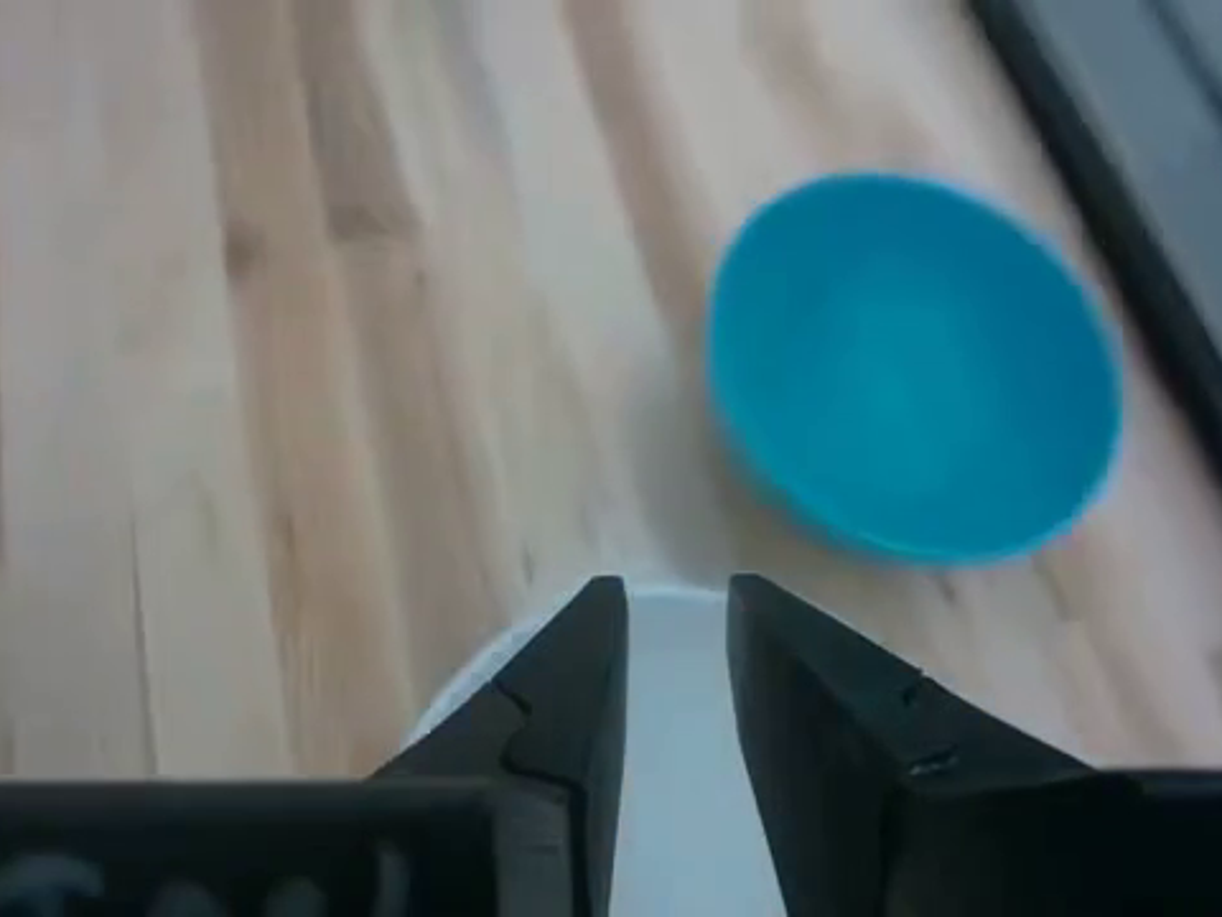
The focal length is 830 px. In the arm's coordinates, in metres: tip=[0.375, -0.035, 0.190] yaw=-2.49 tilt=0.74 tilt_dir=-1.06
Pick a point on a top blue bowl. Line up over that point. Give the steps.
Top blue bowl: at (912, 368)
Going straight down, the gripper lands at: (550, 718)
Gap right in the picture ≈ 0.144 m
Gap up in the picture ≈ 0.137 m
Picture right, in the arm's axes = (cos(yaw), sin(yaw)) = (cos(-2.49), sin(-2.49)) = (-0.795, -0.606)
Picture up, in the arm's axes = (-sin(yaw), cos(yaw)) = (0.606, -0.795)
Move = gap right × picture right + gap up × picture up = 0.144 × (-0.795, -0.606) + 0.137 × (0.606, -0.795) = (-0.031, -0.196) m
New position = tip + move = (0.375, -0.035) + (-0.031, -0.196) = (0.344, -0.231) m
Length of the move = √((-0.031)² + (-0.196)²) = 0.198 m
Lined up already (within 0.02 m)? 0.198 ≥ 0.02, so no
